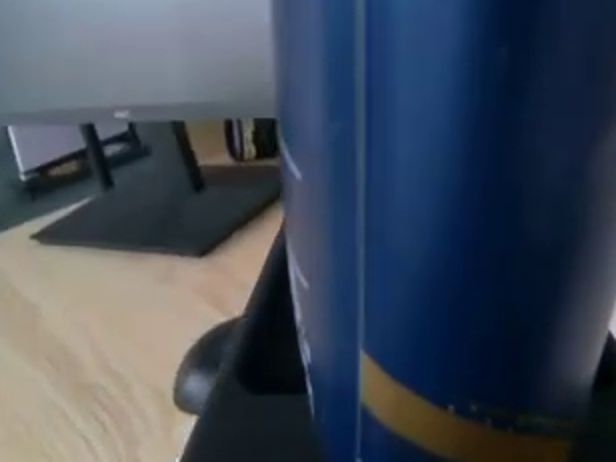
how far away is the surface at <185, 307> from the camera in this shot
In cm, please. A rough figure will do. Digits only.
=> 50
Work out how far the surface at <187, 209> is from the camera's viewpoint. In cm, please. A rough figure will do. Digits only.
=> 64
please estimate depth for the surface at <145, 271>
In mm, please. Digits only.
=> 572
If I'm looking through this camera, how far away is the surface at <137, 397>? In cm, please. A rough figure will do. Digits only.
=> 41
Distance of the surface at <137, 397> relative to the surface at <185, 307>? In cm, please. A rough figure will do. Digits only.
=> 10
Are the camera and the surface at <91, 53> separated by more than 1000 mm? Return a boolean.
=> False
